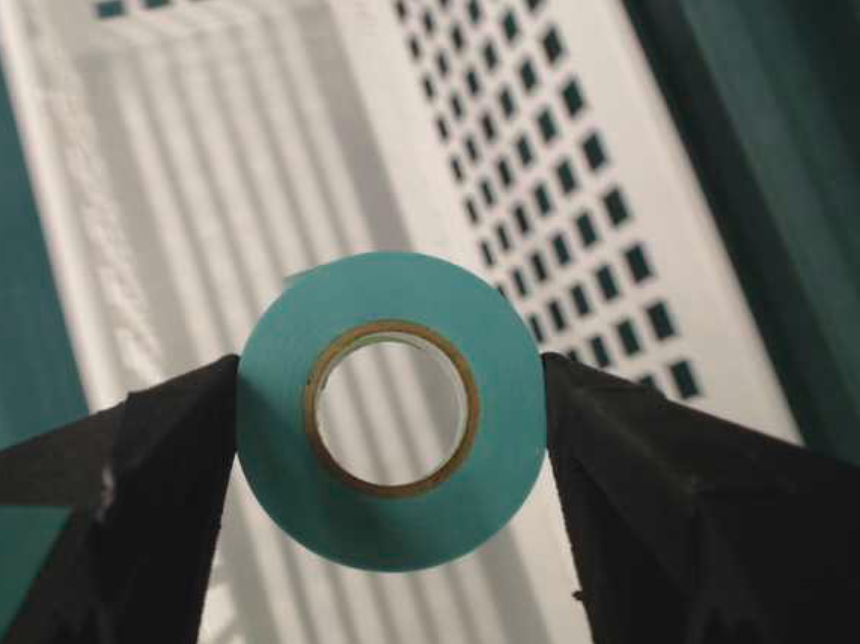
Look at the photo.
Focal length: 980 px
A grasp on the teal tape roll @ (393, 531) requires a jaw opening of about 4.7 centimetres.
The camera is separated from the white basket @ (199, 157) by 33.6 centimetres.
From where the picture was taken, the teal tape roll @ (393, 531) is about 14.7 centimetres away.
